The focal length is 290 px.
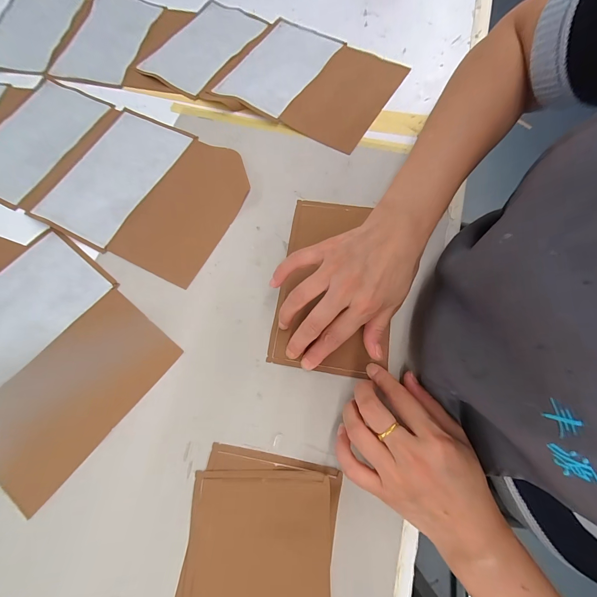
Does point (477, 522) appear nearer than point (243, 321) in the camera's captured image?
Yes

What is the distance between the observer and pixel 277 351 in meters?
0.29

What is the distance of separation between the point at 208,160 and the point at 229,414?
11.81 inches

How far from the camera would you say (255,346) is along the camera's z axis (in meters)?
0.29

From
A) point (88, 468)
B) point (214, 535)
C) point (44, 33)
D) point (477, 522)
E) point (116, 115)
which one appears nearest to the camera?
point (477, 522)

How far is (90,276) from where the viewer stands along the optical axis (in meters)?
0.31

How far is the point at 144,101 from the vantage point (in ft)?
1.33

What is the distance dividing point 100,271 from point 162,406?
0.16 meters

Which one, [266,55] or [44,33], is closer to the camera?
[266,55]

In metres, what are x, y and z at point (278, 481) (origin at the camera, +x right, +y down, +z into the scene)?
(-0.017, 0.154, 0.246)

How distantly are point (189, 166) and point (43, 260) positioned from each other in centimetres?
19.4

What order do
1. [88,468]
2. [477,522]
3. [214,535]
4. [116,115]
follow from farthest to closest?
1. [116,115]
2. [88,468]
3. [214,535]
4. [477,522]

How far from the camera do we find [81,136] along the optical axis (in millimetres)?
389

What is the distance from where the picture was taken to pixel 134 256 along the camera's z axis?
324mm

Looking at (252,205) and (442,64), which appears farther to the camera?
(442,64)

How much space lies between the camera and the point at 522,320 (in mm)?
163

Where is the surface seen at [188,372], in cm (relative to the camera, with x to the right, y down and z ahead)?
(-10.6, 7.1, 28.2)

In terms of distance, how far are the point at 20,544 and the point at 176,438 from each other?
0.14 metres

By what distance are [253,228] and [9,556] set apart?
352 mm

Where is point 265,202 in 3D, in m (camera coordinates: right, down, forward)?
(-0.039, -0.113, 0.344)

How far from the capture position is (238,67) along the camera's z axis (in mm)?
422

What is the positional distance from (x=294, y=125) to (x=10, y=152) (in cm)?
37.7

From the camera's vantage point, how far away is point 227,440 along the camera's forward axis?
26.2 cm
